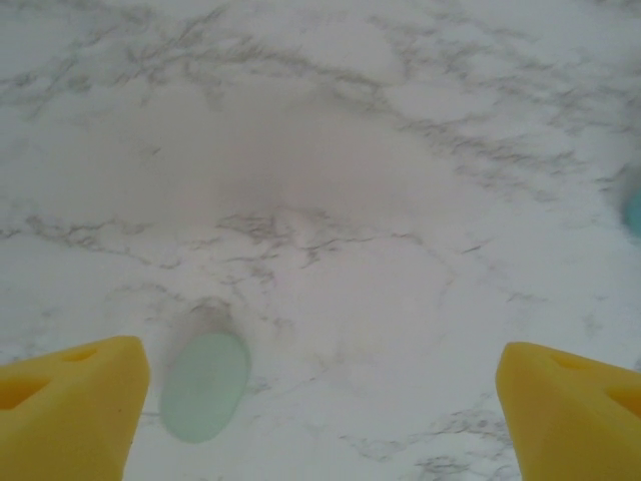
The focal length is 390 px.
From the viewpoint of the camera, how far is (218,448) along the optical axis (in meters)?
0.229

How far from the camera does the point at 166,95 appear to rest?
0.875 feet

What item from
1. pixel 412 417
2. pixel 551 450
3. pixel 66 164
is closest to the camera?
pixel 551 450

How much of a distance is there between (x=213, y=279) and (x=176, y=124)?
0.108 m

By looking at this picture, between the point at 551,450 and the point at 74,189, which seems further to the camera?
the point at 74,189

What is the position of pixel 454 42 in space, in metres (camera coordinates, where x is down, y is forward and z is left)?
(-0.143, 0.282, -0.099)

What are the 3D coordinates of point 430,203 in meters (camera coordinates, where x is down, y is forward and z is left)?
(-0.024, 0.260, -0.074)

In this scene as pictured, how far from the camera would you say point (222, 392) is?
23.4cm

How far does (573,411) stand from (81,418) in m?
0.088

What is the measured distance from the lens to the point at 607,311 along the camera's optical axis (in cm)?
25.1

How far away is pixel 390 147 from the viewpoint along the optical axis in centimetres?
26.6

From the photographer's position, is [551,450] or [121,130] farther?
[121,130]

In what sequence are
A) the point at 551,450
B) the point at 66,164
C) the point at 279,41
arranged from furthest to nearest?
the point at 279,41, the point at 66,164, the point at 551,450

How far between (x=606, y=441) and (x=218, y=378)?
21.1 cm

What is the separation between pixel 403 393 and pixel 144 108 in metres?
0.251

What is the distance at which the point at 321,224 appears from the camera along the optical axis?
0.255 meters

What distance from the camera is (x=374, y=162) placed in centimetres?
26.3

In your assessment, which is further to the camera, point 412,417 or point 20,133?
point 20,133

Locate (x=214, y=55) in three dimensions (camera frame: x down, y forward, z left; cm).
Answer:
(-13.0, 27.3, 7.3)

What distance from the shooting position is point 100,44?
0.272 metres

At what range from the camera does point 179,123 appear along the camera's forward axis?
26.3cm

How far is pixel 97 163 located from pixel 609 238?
0.346 meters

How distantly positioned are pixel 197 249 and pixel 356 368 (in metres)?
0.124
